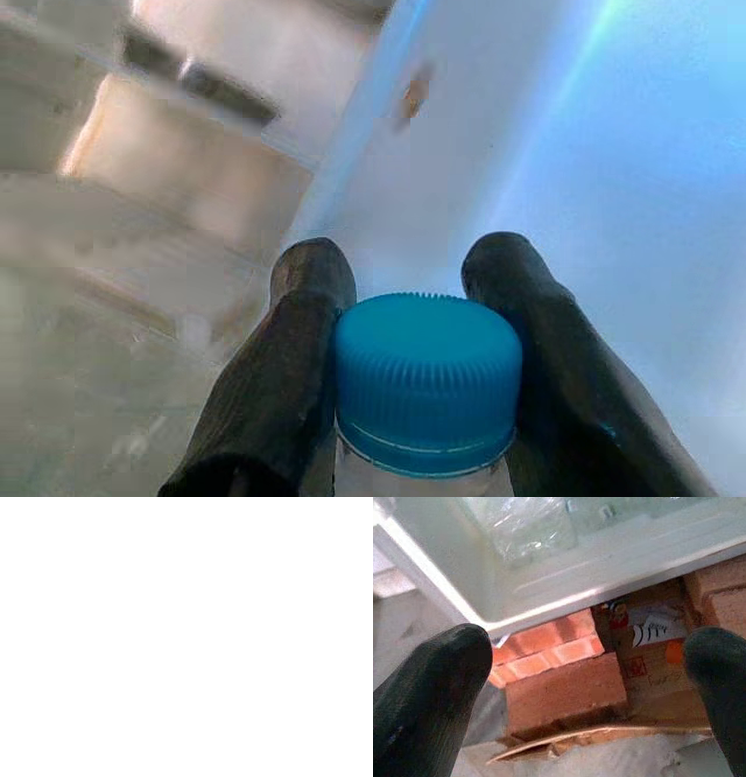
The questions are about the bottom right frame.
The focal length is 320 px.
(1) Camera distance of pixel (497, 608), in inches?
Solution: 16.8 in
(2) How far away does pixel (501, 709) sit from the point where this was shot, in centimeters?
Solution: 62.9 cm
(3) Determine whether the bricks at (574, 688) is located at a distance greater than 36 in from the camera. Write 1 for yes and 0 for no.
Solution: 0
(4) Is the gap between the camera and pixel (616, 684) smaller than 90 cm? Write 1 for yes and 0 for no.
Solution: 1
